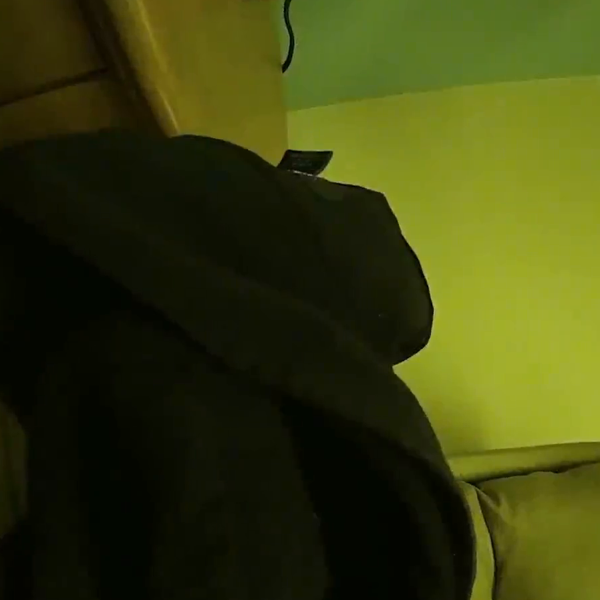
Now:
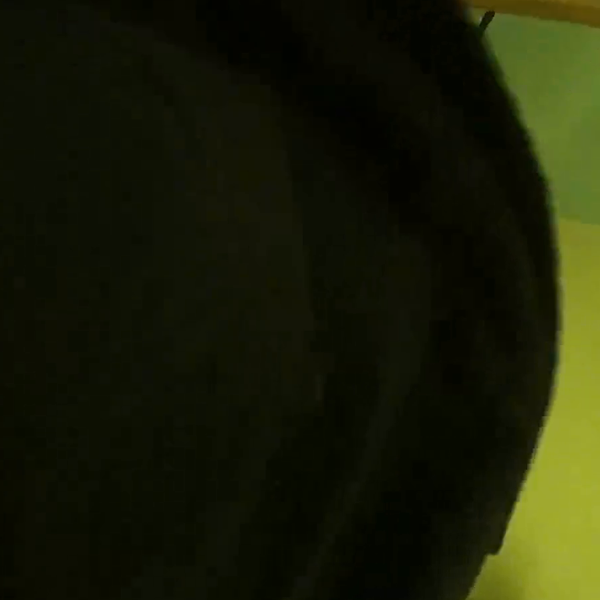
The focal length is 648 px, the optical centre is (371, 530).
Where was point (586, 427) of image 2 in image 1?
[490, 273]
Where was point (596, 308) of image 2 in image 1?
[465, 163]
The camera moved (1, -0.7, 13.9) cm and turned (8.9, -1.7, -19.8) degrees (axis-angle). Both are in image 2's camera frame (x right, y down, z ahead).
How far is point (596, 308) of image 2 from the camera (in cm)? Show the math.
Same point in image 1: (465, 163)
Lens distortion: too large to triangulate
Depth by eye ≈ 112.3 cm
